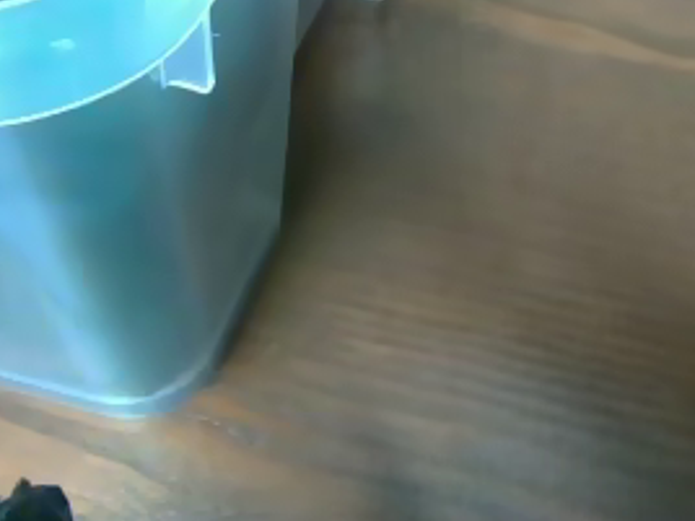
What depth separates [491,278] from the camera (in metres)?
0.243

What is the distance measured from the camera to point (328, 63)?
291 mm

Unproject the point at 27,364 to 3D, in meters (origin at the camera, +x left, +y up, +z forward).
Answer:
(0.074, -0.024, 0.213)

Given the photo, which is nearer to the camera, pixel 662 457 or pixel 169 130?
pixel 169 130

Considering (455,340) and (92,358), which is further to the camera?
(455,340)

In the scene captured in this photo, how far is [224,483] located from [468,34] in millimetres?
176

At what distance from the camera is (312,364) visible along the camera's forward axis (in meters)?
0.229

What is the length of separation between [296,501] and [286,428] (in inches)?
0.74

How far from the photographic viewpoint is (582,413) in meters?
0.220

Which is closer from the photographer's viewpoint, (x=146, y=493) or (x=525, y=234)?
(x=146, y=493)

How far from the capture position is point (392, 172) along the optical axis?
26.5cm

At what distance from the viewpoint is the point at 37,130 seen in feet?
0.409

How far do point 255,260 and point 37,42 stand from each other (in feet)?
0.465

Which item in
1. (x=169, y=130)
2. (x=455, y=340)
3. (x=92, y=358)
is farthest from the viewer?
(x=455, y=340)

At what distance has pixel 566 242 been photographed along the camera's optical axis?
249 mm

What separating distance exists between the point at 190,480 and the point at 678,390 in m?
0.130

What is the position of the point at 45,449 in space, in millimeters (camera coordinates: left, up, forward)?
(72, -46, 219)

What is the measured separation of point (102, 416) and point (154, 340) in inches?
1.50

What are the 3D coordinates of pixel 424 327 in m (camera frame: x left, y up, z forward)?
(-0.022, -0.019, 0.234)

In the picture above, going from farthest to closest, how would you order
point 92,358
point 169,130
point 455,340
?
point 455,340
point 92,358
point 169,130

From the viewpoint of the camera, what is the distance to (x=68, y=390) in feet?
0.723

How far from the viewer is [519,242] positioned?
0.817ft

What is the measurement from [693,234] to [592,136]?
1.88 inches
